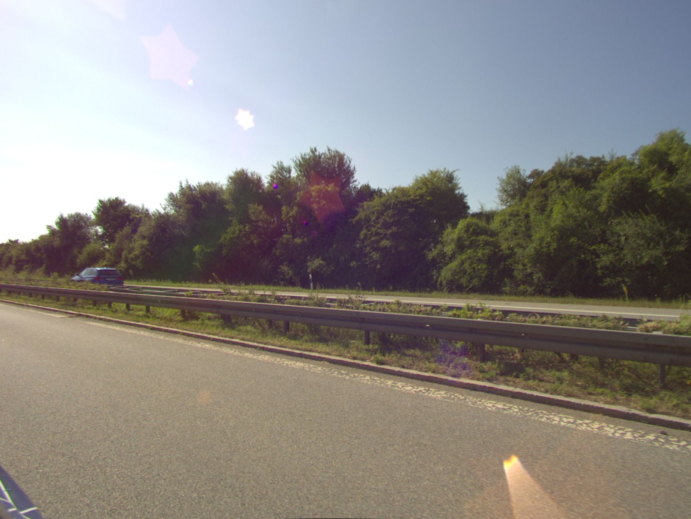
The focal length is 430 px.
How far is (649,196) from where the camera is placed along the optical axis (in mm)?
18234

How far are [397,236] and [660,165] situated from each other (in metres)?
13.7

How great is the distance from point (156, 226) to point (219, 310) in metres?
39.7

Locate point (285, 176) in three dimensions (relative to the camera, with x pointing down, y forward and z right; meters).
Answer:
(-6.72, 35.77, -5.04)

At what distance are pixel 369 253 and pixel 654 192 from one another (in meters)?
14.9

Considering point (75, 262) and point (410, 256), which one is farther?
point (75, 262)

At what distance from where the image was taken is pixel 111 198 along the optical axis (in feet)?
203

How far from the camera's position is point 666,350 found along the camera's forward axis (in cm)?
437

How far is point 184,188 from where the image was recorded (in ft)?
136

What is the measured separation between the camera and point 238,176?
39288 millimetres

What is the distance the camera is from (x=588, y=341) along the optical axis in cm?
480

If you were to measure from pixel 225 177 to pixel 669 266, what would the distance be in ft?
111

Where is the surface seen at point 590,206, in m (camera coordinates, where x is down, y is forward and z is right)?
(-2.33, 20.06, 11.22)

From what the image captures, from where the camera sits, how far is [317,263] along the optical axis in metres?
29.4

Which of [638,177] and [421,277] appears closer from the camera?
[638,177]

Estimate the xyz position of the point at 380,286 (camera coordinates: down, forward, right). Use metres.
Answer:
(1.61, 26.84, 2.18)

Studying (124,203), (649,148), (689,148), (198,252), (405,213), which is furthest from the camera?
(124,203)

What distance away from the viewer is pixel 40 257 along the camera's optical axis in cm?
7420

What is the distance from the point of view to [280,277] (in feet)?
107

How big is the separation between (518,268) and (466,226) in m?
4.05

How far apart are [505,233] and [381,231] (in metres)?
7.74

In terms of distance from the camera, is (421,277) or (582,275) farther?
(421,277)

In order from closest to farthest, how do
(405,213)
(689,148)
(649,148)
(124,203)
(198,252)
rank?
(689,148), (649,148), (405,213), (198,252), (124,203)
